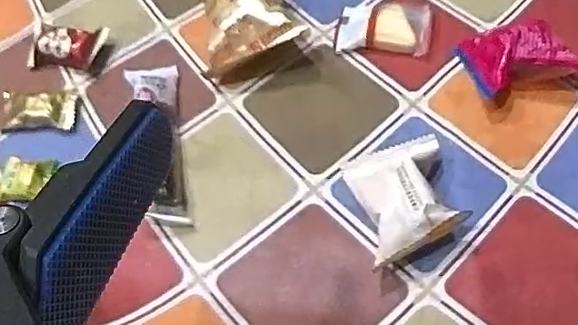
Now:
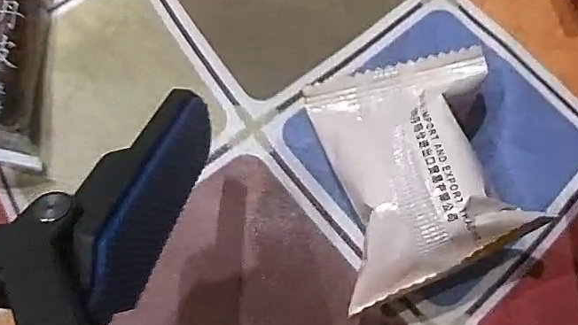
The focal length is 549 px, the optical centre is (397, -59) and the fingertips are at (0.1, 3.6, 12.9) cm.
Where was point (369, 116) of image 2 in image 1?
[376, 175]
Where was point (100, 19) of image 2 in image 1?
[213, 138]
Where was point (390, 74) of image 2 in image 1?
[386, 153]
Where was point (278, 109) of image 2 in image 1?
[327, 178]
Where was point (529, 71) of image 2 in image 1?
[468, 146]
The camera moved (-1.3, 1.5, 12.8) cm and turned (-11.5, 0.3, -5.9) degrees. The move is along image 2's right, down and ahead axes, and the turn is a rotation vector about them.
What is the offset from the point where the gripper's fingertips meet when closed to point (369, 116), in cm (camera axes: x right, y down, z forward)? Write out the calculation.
Match in image 1: (376, 175)
Lens distortion: too large to triangulate
Depth by eye ≈ 12.7 cm
Right of the camera ≈ -0.7 cm
Down from the camera ≈ 4.2 cm
From the fingertips = (right, down, depth) - fingertips = (-0.7, 4.2, 12.7) - (0.1, 3.6, 12.9) = (-0.8, 0.6, -0.2) cm
Would closing now pinch that exact spot? yes
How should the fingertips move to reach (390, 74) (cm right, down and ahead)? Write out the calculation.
Match in image 1: (386, 153)
Lens distortion: too large to triangulate
Depth by eye ≈ 13.7 cm
Right of the camera = (x - centre x) · depth / focal length = (390 - 397) · 13.7 / 549 = -0.2 cm
Down from the camera = (y - centre y) · depth / focal length = (74 - (-59)) · 13.7 / 549 = 3.3 cm
From the fingertips = (right, down, depth) - fingertips = (-0.2, 3.3, 13.7) - (0.1, 3.6, 12.9) = (-0.3, -0.3, 0.8) cm
Would closing now pinch that exact spot? maybe
